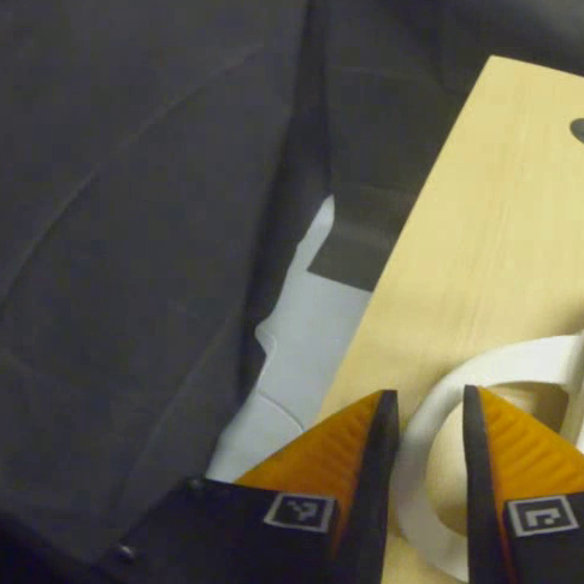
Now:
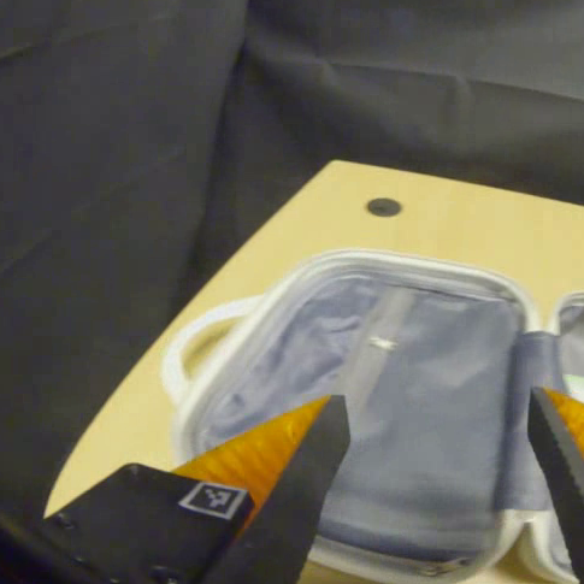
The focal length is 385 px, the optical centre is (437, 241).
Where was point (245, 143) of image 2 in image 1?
[341, 37]
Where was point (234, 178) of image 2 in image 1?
[327, 80]
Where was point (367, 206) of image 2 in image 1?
[573, 129]
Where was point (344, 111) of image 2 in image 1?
out of view
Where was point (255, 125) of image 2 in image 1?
[356, 15]
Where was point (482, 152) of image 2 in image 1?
out of view
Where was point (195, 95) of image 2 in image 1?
out of view
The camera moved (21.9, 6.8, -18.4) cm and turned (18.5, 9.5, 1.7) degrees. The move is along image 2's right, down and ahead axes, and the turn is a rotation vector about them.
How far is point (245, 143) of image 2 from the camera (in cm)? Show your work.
In image 1: (341, 37)
Lens distortion: too large to triangulate
Estimated depth ≈ 108.1 cm
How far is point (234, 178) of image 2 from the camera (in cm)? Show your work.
In image 1: (327, 80)
Lens distortion: too large to triangulate
Estimated depth ≈ 115.6 cm
